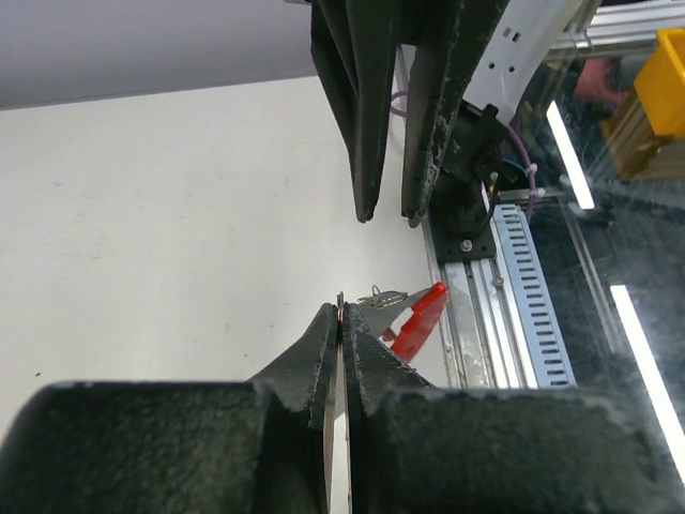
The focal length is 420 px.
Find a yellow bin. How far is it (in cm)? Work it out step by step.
Pixel: (659, 82)
Opposite edges: (659, 30), (659, 135)
Size in pixels = 135 - 30 = 105 px
Actual size ≈ 13.1 cm
Distance = focal length × actual size / size in pixels = 420 × 13.1 / 105 = 52.4 cm
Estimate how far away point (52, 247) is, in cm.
54.1
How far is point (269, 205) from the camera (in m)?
0.549
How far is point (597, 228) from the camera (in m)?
0.499
